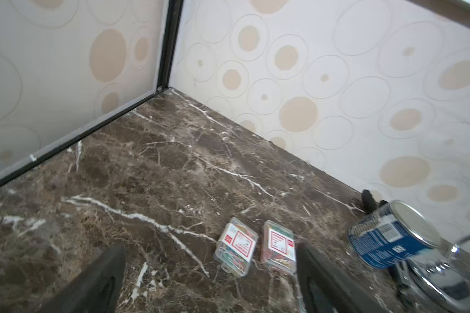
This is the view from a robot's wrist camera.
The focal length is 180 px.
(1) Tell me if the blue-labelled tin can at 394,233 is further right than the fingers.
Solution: yes
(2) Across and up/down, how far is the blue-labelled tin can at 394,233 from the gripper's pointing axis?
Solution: 0.337 m right, 0.190 m down
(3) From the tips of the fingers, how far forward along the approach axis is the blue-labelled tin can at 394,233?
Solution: about 0.169 m
